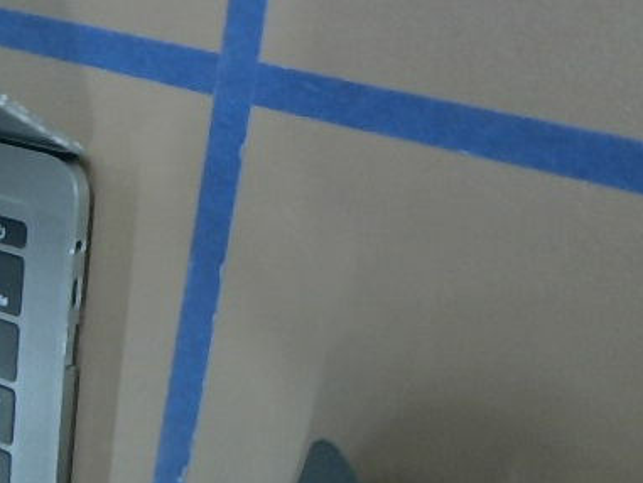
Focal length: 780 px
Is the spot at (103,397) further back in the scene than the spot at (633,43)? Reply YES or NO.
Answer: YES
How far from the camera would you say the spot at (151,249) is? Tell me briefly.
Answer: The depth is 19.6 centimeters.
The spot at (409,59) is how far from the camera? Tell me briefly.
Answer: Somewhere near 16.4 centimeters.
How far is it from the spot at (382,110) over to the spot at (633,43)? Tell me briefly.
Answer: About 5.1 centimeters apart.
I want to know how far the spot at (382,110) is from the camera. Tell me briefly.
Answer: Somewhere near 16.8 centimeters.
What distance is the spot at (437,401) from the camera at? Tell me briefly.
Answer: Its depth is about 17.3 centimeters.
